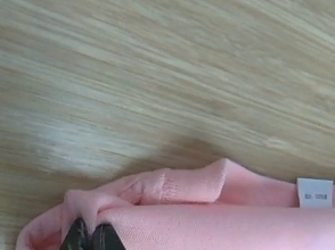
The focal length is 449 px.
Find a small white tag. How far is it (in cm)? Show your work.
Location: (314, 195)
Edges: (314, 179), (314, 207)
Span in the image = 207 - 179 = 28 px
Physical span ~ 1.3 cm
Depth = focal length * physical span / span in the image = 449 * 1.3 / 28 = 20.8 cm
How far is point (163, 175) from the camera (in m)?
0.164
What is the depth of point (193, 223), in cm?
16.5
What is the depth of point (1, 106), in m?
0.134
